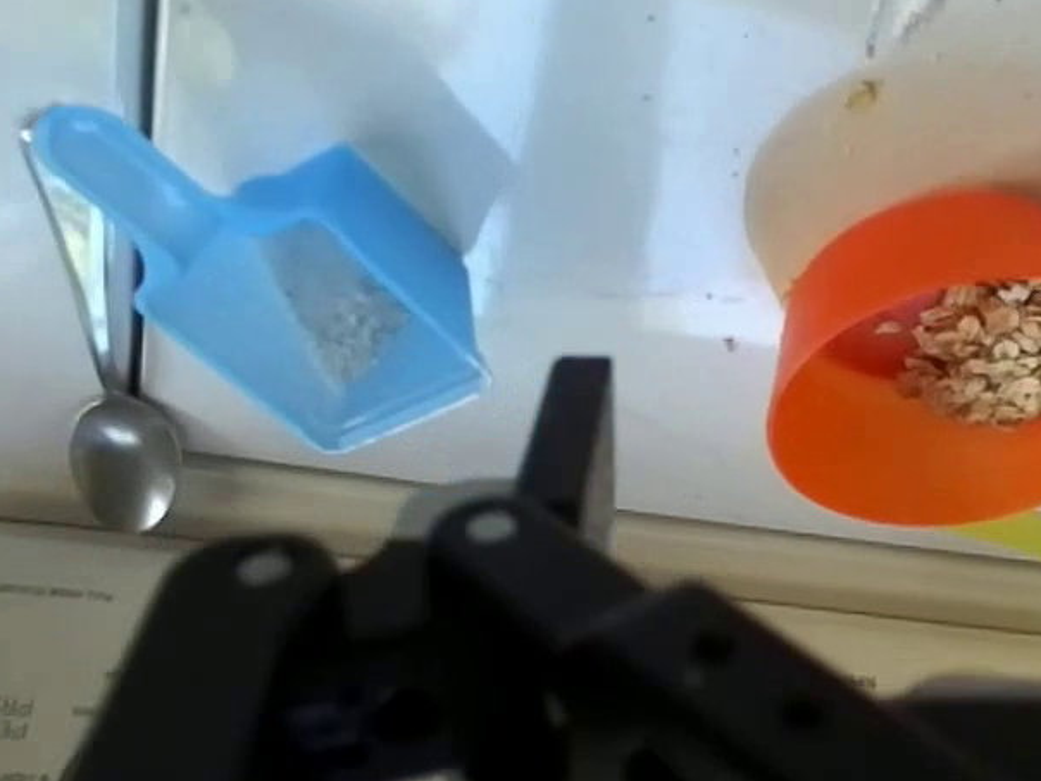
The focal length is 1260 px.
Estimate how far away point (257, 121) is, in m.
0.339
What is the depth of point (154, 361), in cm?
40.3
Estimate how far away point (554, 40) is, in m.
0.327
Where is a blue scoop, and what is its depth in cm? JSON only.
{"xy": [305, 281], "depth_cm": 36.3}
